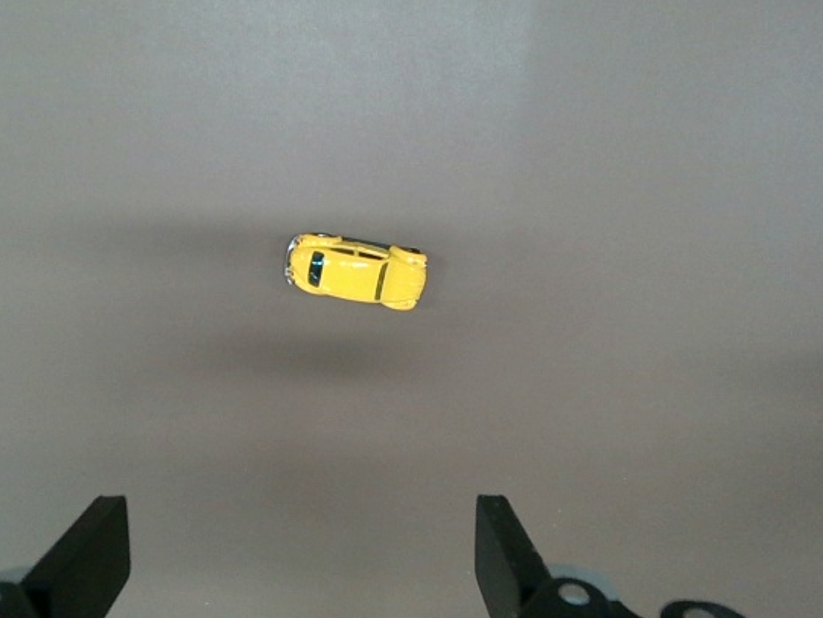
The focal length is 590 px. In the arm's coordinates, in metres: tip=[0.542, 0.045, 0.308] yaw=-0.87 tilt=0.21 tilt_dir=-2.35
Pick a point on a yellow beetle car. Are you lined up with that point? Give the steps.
Yellow beetle car: at (355, 270)
Spot straight below the gripper: (318, 254)
Error right in the image ≈ 0.026 m
Error up in the image ≈ -0.011 m
Image right, in the arm's axes = (cos(yaw), sin(yaw)) = (cos(-0.87), sin(-0.87)) = (0.645, -0.764)
Image up, in the arm's axes = (-sin(yaw), cos(yaw)) = (0.764, 0.645)
Move = error right × image right + error up × image up = 0.026 × (0.645, -0.764) + (-0.011) × (0.764, 0.645) = (0.008, -0.027) m
New position = tip + move = (0.542, 0.045) + (0.008, -0.027) = (0.550, 0.018) m
Distance to move = √(0.008² + (-0.027)²) = 0.028 m
Lined up (within 0.02 m)? 0.028 ≥ 0.02, so no
